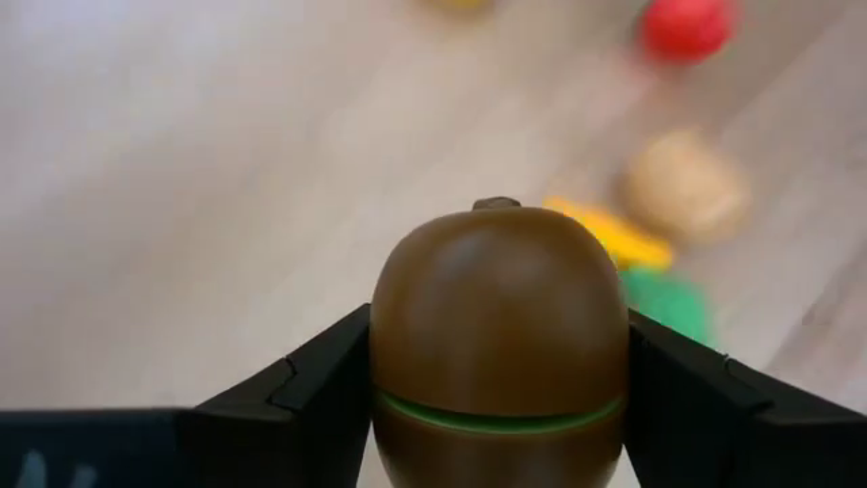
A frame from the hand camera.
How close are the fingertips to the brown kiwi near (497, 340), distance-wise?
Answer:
I'd put it at 3.8 cm.
